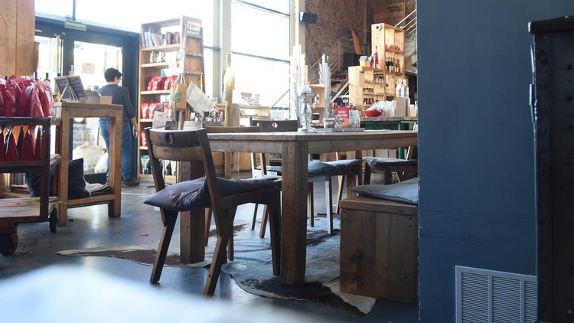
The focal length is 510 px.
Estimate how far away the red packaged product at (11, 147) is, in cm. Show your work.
Edge pixels: (11, 130), (10, 160)
Physical size ≈ 18.1 cm
Size in pixels = √((11 - 10)² + (160 - 130)²) = 30 px
Distance from the camera = focal length × physical size / size in pixels = 510 × 18.1 / 30 = 307.7 cm
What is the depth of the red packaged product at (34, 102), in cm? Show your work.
Edge pixels: (32, 82), (38, 118)
Physical size ≈ 22.5 cm
Size in pixels = √((38 - 32)² + (118 - 82)²) = 36 px
Distance from the camera = focal length × physical size / size in pixels = 510 × 22.5 / 36 = 318.8 cm
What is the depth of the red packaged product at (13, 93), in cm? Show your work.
Edge pixels: (13, 76), (11, 117)
Physical size ≈ 25.4 cm
Size in pixels = √((13 - 11)² + (117 - 76)²) = 41 px
Distance from the camera = focal length × physical size / size in pixels = 510 × 25.4 / 41 = 316.0 cm
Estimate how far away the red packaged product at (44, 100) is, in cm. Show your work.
Edge pixels: (42, 80), (49, 116)
Physical size ≈ 24.3 cm
Size in pixels = √((49 - 42)² + (116 - 80)²) = 37 px
Distance from the camera = focal length × physical size / size in pixels = 510 × 24.3 / 37 = 334.9 cm
